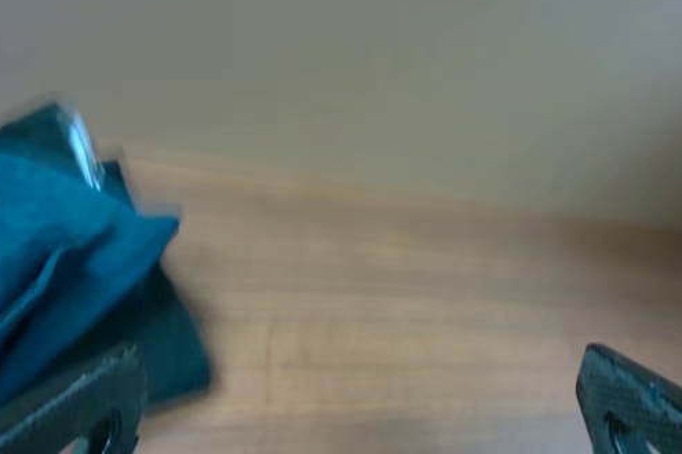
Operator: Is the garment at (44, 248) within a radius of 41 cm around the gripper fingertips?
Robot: yes
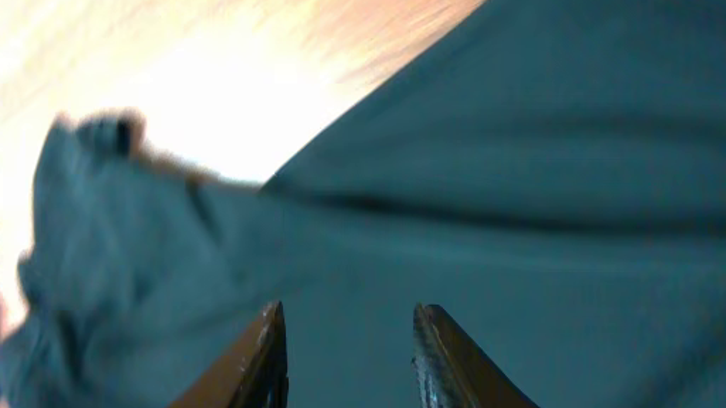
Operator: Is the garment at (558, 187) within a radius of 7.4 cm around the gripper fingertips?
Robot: no
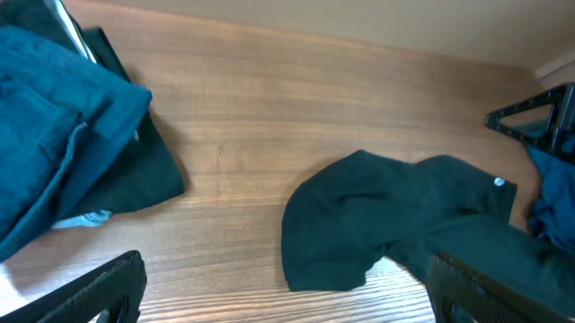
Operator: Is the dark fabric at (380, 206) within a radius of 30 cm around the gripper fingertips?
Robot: no
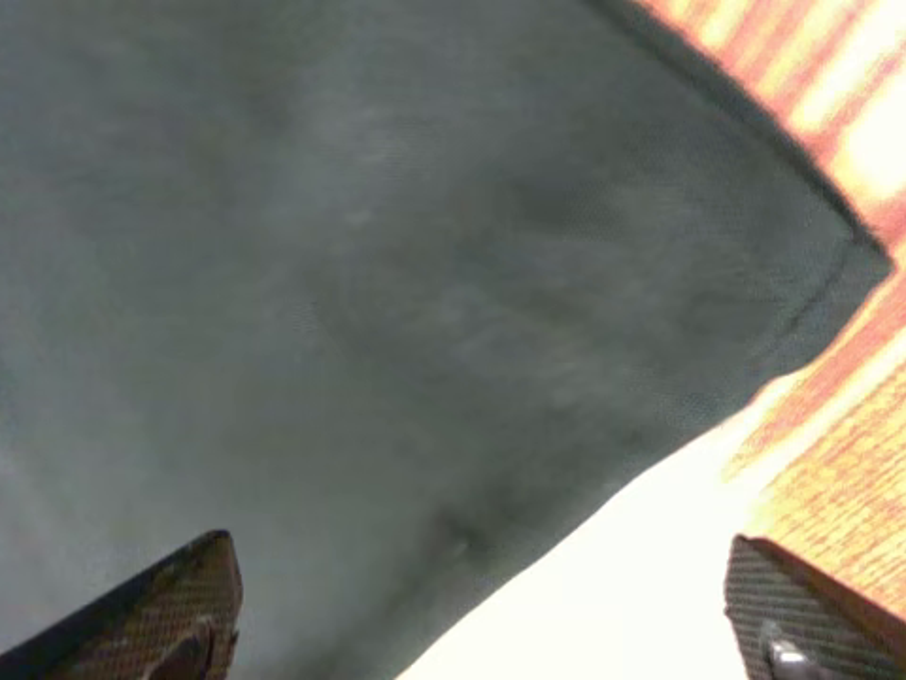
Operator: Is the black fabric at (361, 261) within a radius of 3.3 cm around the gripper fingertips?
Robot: no
